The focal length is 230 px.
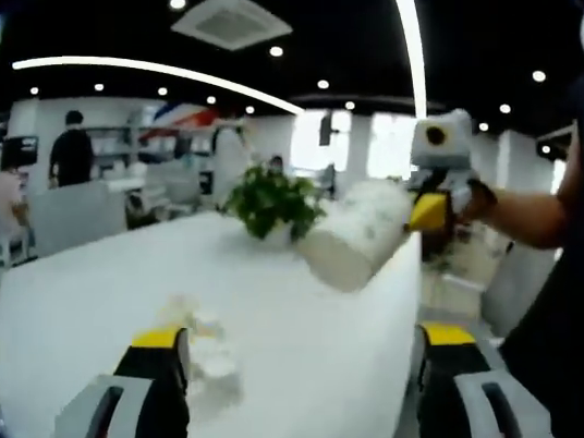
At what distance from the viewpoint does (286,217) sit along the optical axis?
84.6 cm

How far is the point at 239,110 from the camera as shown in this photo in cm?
612.4

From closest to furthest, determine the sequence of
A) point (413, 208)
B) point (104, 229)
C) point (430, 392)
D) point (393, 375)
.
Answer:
point (430, 392), point (413, 208), point (393, 375), point (104, 229)

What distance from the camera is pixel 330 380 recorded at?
33.8 centimetres

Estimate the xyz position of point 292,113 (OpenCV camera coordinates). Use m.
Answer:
(0.009, -2.895, 5.942)

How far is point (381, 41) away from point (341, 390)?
3503 millimetres

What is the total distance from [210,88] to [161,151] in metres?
2.183

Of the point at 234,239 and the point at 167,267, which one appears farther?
the point at 234,239

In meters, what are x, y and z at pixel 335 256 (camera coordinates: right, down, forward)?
(0.027, 0.023, 0.142)

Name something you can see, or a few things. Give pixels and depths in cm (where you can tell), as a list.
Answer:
- potted green plant [271, 202]: 77.8 cm
- white paper cup [356, 247]: 13.2 cm
- white table [86, 311]

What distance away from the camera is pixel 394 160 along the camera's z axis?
16.173ft

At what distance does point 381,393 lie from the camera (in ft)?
0.985

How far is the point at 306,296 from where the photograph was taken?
609 millimetres

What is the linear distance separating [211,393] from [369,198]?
374 millimetres

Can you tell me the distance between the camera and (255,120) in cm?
648.7

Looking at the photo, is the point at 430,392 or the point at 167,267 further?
the point at 167,267

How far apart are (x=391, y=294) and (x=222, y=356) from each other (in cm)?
53.8

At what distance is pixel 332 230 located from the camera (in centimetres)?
14.1
